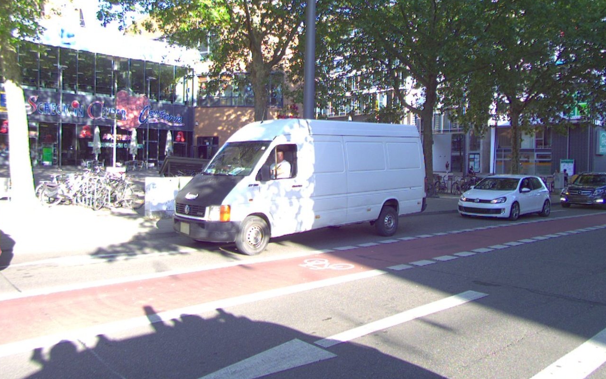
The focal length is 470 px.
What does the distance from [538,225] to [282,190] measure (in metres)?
8.28

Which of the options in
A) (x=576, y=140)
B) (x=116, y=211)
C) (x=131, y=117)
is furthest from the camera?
(x=576, y=140)

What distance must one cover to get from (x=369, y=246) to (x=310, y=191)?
1.52m

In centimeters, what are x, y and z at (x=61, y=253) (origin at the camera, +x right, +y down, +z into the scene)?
(-413, 105, 779)

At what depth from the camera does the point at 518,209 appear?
15767 mm

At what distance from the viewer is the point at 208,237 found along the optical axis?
8.22 m

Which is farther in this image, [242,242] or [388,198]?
[388,198]

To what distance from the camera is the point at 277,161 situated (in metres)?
9.33

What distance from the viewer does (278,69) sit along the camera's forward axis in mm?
17906

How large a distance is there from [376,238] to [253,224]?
10.8 ft

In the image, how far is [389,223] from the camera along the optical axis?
1115 cm

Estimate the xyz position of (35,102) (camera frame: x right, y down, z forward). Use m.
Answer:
(-21.38, -6.66, 35.82)

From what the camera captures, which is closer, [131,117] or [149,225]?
[149,225]

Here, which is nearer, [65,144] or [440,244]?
[440,244]

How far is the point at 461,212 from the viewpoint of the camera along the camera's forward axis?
1753 cm

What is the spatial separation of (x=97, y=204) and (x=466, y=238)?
10.8 meters

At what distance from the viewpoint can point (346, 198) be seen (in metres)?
10.0

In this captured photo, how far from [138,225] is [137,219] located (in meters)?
0.98

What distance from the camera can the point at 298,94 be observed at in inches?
711

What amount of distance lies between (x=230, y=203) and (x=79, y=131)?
116ft

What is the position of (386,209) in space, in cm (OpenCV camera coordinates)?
(190, 43, 1106)

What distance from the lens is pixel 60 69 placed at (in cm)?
3600

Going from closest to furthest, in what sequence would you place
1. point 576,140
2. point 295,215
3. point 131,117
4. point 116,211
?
point 295,215
point 116,211
point 131,117
point 576,140
